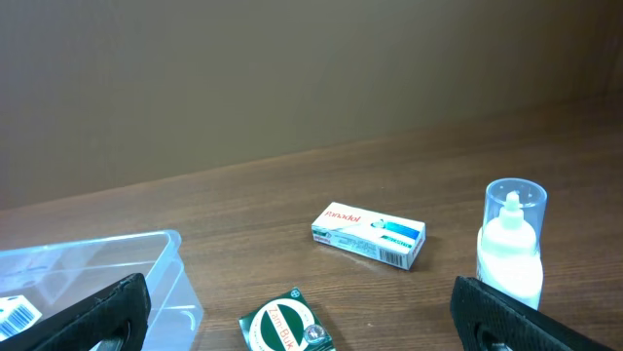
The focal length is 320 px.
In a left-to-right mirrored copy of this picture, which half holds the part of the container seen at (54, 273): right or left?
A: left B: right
B
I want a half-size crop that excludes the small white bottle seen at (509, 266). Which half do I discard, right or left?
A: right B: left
A
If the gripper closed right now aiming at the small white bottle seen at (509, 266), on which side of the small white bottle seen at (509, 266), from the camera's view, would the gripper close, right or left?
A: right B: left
B
